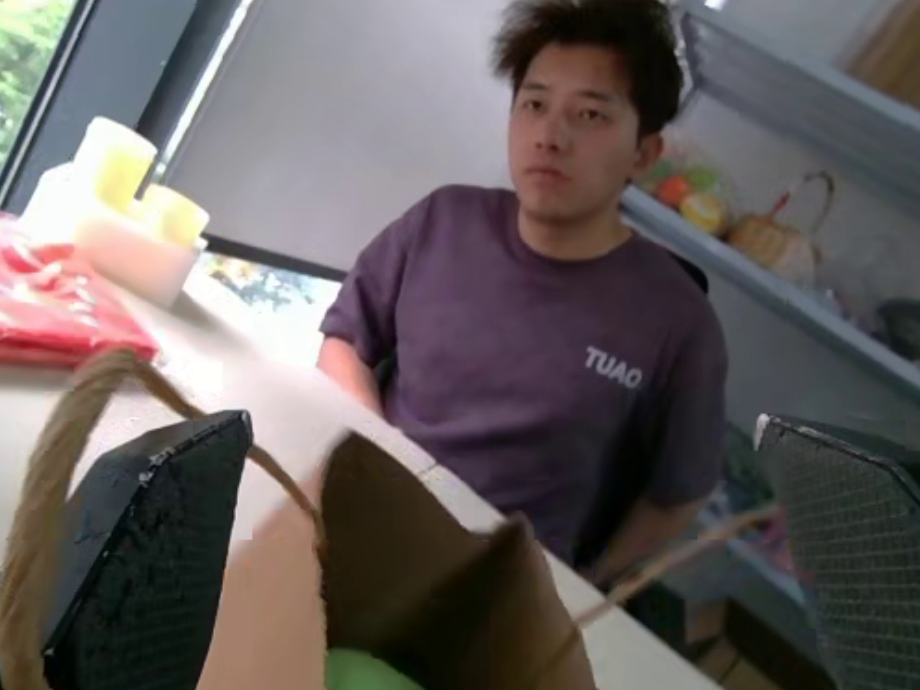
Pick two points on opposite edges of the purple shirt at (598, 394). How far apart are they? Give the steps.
Actual size ≈ 55.7 cm
Edge pixels: (390, 224), (712, 487)
Apparent size = √((712 - 390)² + (487 - 224)²) = 416 px
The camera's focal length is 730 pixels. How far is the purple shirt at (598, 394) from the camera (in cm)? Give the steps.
Distance from the camera = focal length · actual size / apparent size = 730 · 55.7 / 416 = 97.7 cm
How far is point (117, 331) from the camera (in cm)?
52.6
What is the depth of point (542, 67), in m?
0.820
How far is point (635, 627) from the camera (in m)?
0.702
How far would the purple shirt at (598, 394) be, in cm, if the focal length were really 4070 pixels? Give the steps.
Distance from the camera = focal length · actual size / apparent size = 4070 · 55.7 / 416 = 544.9 cm
